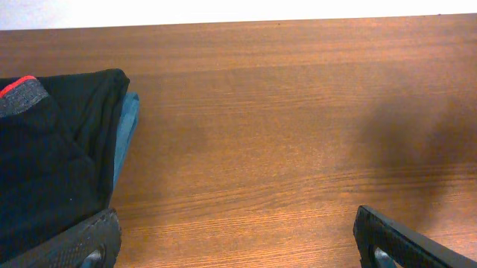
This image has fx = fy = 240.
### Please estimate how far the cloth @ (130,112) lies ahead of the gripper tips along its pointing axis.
28.8 centimeters

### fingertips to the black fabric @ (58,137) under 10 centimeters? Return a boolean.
false

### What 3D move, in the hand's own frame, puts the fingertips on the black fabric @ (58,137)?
left by 21.2 centimeters, down by 5.5 centimeters, forward by 18.0 centimeters

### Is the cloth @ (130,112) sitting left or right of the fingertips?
left

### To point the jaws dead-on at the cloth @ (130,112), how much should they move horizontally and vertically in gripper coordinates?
left by 17.3 centimeters, down by 6.5 centimeters

